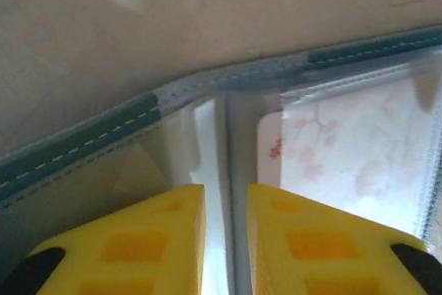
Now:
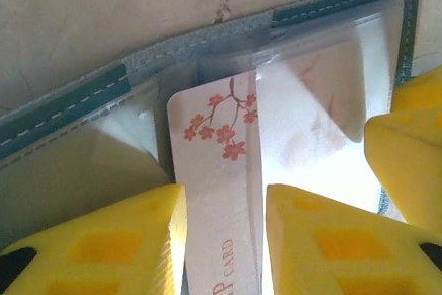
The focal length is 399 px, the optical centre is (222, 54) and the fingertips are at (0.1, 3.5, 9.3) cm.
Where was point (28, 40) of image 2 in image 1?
[74, 98]
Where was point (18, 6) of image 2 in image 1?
[65, 69]
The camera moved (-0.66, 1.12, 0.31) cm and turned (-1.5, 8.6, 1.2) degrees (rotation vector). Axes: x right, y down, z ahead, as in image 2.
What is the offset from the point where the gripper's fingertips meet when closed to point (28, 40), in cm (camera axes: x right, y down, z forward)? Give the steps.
In image 1: (74, 98)
Lens distortion: small
With the camera's turn undone = (74, 98) rotated by (1.5, -8.6, -1.2) degrees = (3, 94)
Disparity in y = 94 - 40 = 54 px
Pixels from centre = 94 - 54 = 40 px
Depth = (focal length * move down - pixels from centre * move ahead) / disparity = (399 * 1.12 - 40 * 0.31) / 54 = (446.88 - 12.4) / 54 = 434.48 / 54 = 8.0 cm
Right of the camera = (x - centre x) * depth / focal length = (28 - 222) * 8.0 / 399 = -3.9 cm
Down from the camera = (y - centre y) * depth / focal length = (40 - 54) * 8.0 / 399 = -0.3 cm
Offset = (right, down, depth) - fingertips = (-3.9, -0.3, 8.0) - (0.1, 3.5, 9.3) = (-4.0, -3.8, -1.3) cm
Between the fingers? no
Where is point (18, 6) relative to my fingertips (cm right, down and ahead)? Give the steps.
In image 1: (65, 69)
Lens distortion: small
With the camera's turn undone = (65, 69) rotated by (1.5, -8.6, -1.2) degrees = (-9, 63)
Disparity in y = 63 - 6 = 57 px
Pixels from centre = 63 - 54 = 9 px
Depth = (focal length * move down - pixels from centre * move ahead) / disparity = (399 * 1.12 - 9 * 0.31) / 57 = (446.88 - 2.79) / 57 = 444.09 / 57 = 7.8 cm
Right of the camera = (x - centre x) * depth / focal length = (18 - 222) * 7.8 / 399 = -4.0 cm
Down from the camera = (y - centre y) * depth / focal length = (6 - 54) * 7.8 / 399 = -0.9 cm
Offset = (right, down, depth) - fingertips = (-4.0, -0.9, 7.8) - (0.1, 3.5, 9.3) = (-4.1, -4.4, -1.5) cm
Between the fingers? no
